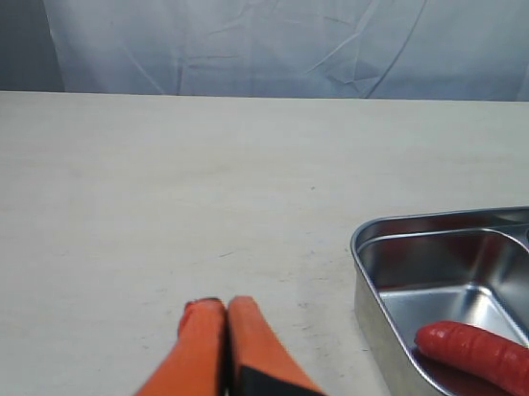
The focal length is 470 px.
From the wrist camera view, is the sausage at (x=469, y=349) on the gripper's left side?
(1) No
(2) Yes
1

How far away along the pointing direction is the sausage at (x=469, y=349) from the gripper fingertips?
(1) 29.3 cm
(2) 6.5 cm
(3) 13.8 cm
3

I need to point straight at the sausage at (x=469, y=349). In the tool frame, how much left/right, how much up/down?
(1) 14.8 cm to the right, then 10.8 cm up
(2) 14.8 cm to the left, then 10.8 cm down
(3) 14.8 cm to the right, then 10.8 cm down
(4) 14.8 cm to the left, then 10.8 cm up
3

